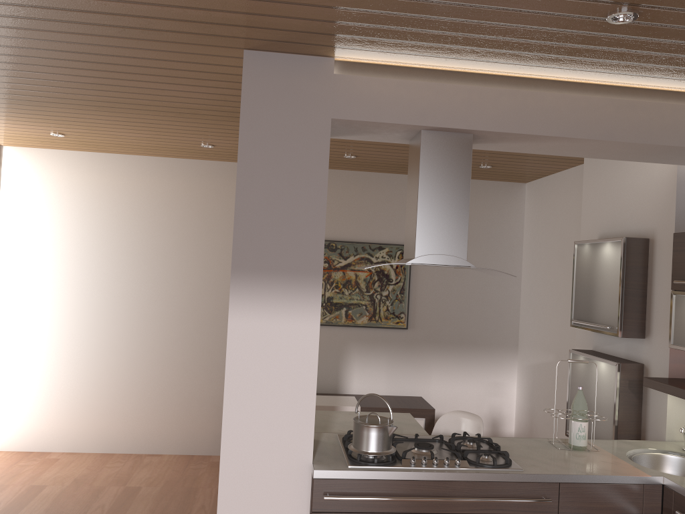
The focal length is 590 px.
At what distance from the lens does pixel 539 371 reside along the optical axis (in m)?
5.27

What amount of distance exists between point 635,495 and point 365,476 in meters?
1.23

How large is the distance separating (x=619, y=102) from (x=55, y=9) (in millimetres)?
2460

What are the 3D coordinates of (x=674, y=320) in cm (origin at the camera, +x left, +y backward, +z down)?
(-171, -305, 33)

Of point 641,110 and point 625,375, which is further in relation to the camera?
point 625,375

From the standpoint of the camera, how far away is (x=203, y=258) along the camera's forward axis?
545 cm

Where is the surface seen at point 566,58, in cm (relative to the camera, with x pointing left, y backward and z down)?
(-94, -250, -84)

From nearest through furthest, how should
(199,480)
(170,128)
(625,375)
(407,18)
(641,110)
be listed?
(407,18) < (641,110) < (625,375) < (170,128) < (199,480)

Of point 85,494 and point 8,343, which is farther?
point 8,343

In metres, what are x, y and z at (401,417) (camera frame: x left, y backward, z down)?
(-0.41, -4.12, 1.12)

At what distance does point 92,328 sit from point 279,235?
345 cm

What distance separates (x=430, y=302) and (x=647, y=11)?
3.86 meters

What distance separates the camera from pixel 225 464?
256cm

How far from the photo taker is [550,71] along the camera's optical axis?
2659 mm

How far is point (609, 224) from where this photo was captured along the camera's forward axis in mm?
4004

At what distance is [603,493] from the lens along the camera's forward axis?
2.66m

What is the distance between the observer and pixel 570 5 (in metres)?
2.01

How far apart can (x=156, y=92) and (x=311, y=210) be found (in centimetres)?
135

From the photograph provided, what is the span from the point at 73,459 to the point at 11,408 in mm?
743

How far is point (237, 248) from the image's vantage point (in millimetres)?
2580

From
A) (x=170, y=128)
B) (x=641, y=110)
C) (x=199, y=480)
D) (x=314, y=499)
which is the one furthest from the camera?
(x=199, y=480)

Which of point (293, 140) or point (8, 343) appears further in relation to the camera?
point (8, 343)

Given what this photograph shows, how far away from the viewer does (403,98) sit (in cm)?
267
